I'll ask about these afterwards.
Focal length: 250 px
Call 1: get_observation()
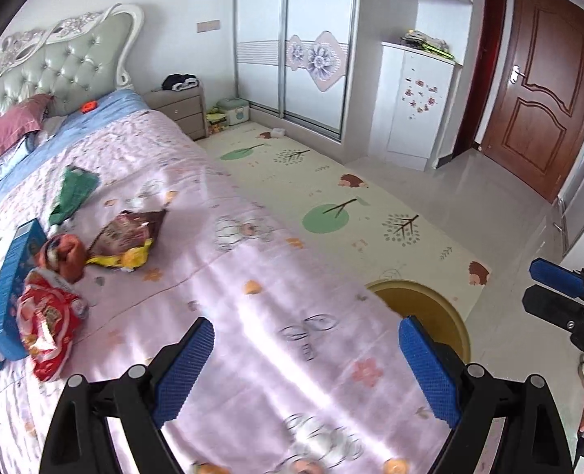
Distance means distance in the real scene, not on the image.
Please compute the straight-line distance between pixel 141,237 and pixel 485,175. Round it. About 2.1 m
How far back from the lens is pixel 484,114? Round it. About 1.6 m
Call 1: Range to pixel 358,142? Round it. About 1.4 m
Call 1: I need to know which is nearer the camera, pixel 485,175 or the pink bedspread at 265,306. The pink bedspread at 265,306
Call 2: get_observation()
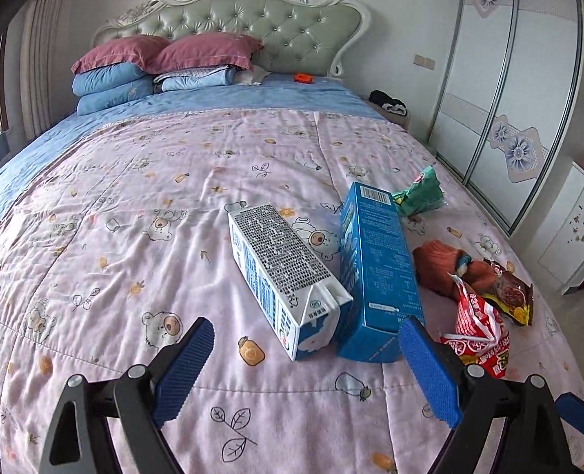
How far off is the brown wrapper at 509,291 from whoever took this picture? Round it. About 0.2 m
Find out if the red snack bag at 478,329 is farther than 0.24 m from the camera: No
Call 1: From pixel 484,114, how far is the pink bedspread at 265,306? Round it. About 2.6 m
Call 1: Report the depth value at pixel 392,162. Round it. About 1.4 m
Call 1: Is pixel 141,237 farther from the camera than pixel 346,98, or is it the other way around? Pixel 346,98
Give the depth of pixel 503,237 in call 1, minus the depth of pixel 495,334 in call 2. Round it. 0.9 m
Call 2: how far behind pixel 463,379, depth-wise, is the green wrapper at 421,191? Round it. About 0.2 m
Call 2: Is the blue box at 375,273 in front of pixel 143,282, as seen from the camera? Yes
